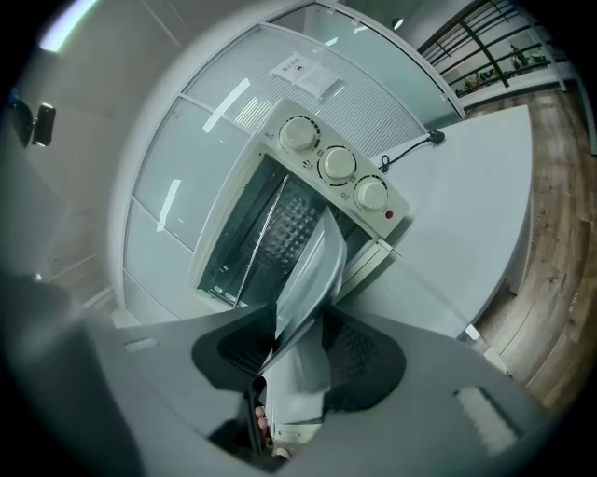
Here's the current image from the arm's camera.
Input: Quick one: the point at (262, 149) nearer the lens than the point at (198, 183)?
Output: yes
Input: Quick one: the point at (250, 111) nearer the lens than the point at (344, 184)?
Output: no
Input: Quick one: the point at (384, 252) nearer the lens than the point at (354, 147)?
Output: no
Input: Give me the depth of the point at (383, 299). Use centimetres.
Output: 16.6 centimeters
Input: How distant is the point at (198, 183) from the point at (383, 299) in centimetres?
Output: 127.3 centimeters
Input: How far would I have to move to get from the point at (344, 184) to the point at (262, 149) in a straight line in centimetres?
Output: 11.9 centimeters
